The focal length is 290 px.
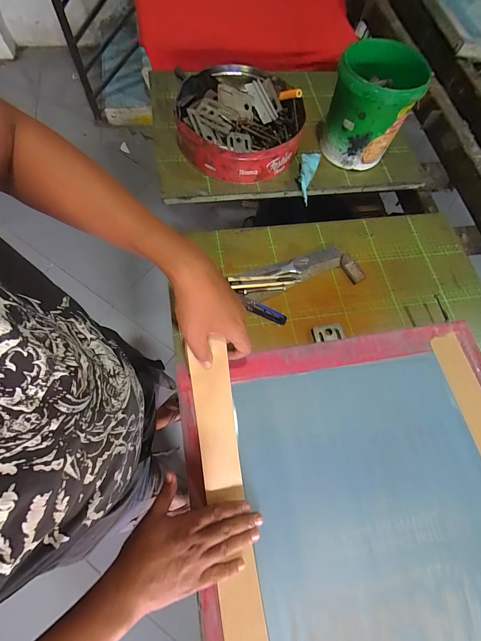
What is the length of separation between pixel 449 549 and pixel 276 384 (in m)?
0.29

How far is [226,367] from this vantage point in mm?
359

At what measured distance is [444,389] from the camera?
1.417ft

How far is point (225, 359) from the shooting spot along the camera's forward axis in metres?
0.36

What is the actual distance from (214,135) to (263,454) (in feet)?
1.89

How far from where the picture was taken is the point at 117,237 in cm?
29.9

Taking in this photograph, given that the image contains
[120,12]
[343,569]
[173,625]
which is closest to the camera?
[343,569]

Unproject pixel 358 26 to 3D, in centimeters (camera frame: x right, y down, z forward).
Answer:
(42.3, -105.7, 103.8)

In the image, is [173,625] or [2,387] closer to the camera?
[2,387]

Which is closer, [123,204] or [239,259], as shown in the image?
[123,204]

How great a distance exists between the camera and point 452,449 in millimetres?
402

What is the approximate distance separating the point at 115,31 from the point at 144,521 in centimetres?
259.8

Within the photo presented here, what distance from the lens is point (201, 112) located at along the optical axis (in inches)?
22.23

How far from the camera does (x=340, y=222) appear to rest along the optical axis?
0.59 m

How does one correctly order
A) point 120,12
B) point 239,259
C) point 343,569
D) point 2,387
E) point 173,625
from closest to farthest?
point 2,387 < point 343,569 < point 239,259 < point 173,625 < point 120,12

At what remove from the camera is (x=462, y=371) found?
17.32 inches

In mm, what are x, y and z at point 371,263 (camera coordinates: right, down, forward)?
(256, -111, 562)

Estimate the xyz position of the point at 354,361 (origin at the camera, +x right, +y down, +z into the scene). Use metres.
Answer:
(0.173, 0.063, 0.439)

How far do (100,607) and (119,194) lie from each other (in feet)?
1.37

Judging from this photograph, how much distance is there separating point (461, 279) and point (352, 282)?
0.713ft

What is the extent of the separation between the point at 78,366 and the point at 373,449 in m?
0.38

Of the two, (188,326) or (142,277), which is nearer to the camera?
(188,326)

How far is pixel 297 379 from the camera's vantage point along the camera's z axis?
1.398 ft
